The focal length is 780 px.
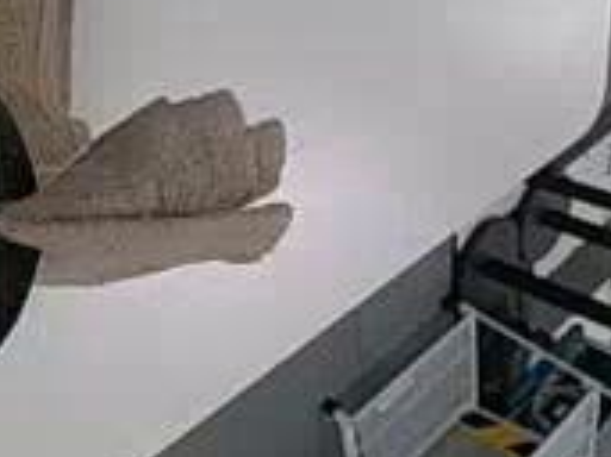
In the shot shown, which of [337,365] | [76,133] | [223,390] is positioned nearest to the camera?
[76,133]

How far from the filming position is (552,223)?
241.1 cm

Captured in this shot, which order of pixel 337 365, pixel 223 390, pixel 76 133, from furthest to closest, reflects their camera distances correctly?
pixel 337 365, pixel 223 390, pixel 76 133

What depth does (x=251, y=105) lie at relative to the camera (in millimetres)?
436

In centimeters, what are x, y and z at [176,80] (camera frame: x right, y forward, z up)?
(-6.6, 39.4, 7.6)

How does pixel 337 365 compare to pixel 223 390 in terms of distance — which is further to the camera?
pixel 337 365

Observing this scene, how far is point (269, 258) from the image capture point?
19.05 inches

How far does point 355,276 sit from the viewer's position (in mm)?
551

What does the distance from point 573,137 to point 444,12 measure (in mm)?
249

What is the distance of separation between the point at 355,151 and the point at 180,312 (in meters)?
0.156

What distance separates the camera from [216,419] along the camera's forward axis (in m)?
1.759

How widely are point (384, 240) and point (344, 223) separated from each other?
4.9cm

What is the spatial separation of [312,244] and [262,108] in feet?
0.352

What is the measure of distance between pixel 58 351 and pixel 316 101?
0.676 feet

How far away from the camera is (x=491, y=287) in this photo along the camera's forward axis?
2.380 meters

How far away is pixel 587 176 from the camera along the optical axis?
2.704 metres

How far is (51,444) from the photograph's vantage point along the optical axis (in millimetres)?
414

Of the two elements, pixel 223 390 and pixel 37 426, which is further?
pixel 223 390

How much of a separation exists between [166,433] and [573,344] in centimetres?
245.5

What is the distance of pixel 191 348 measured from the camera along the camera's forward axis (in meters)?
0.464

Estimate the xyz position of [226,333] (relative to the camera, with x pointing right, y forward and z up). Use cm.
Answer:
(-4.9, 48.0, -6.5)

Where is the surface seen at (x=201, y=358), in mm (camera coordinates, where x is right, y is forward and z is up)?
(-63, 473, -79)
